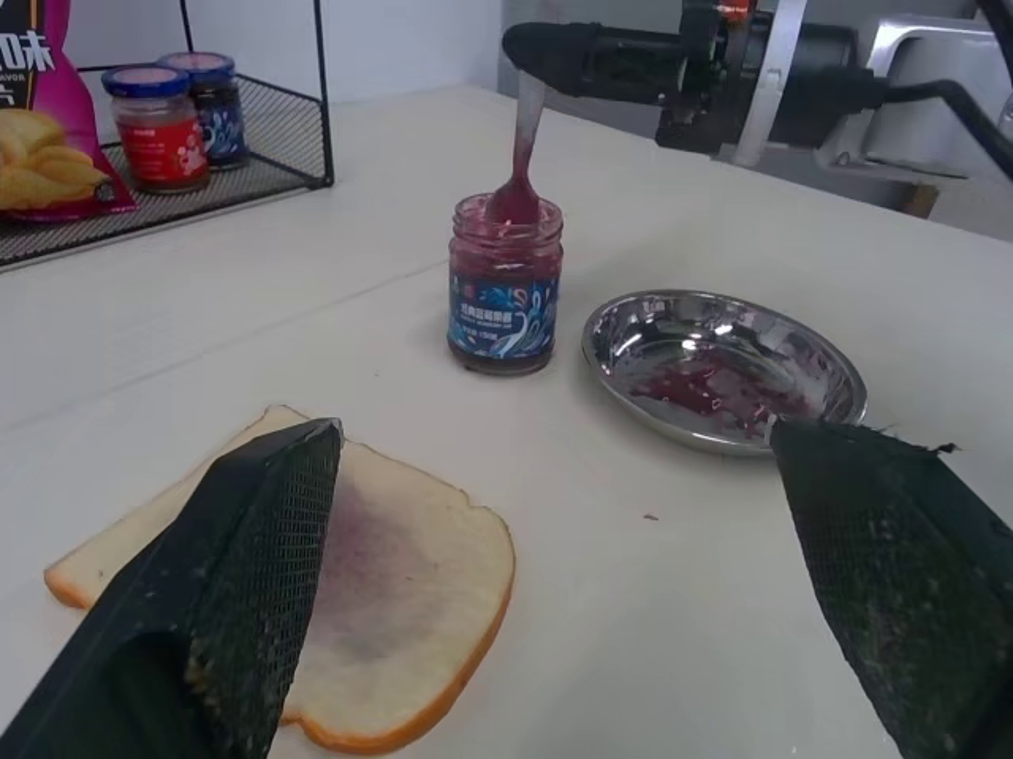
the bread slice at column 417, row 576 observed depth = 21.2 cm
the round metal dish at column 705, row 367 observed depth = 34.1 cm
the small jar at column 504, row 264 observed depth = 29.3 cm
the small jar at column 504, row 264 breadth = 5.4 cm
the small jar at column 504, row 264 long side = 7.7 cm
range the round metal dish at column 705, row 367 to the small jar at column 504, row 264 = 12.9 cm
